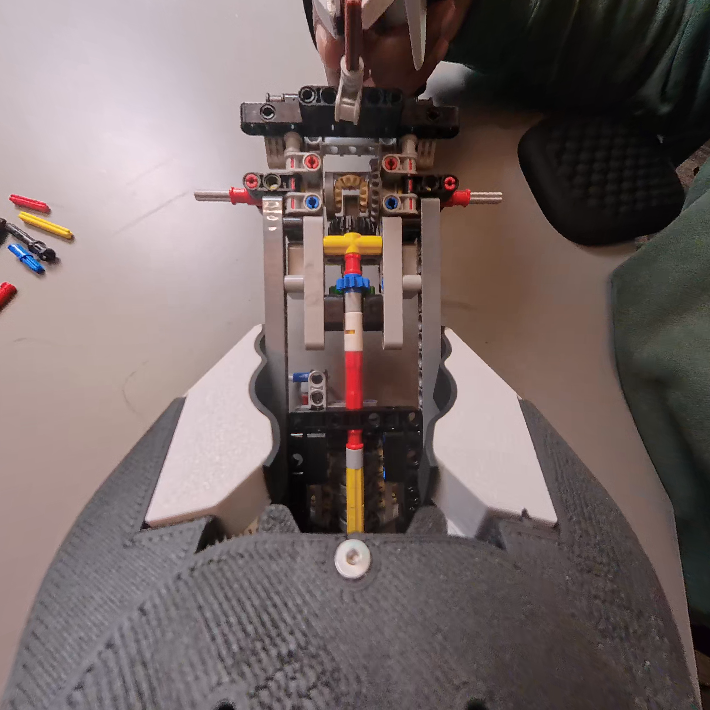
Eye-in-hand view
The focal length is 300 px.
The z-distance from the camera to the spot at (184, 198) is 18.4 cm.
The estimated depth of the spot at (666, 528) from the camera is 21.4 cm.
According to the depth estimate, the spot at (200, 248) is 17.9 cm from the camera.
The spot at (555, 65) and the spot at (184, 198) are 31.1 cm apart.
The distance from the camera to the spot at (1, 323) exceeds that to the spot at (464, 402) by 5.7 cm.
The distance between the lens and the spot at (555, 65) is 24.5 cm.
